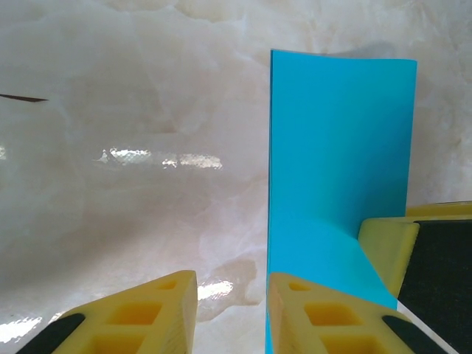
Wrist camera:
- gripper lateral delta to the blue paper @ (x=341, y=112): Right by 5.8cm.
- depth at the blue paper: 15.5cm.
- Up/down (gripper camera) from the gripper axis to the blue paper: Up.
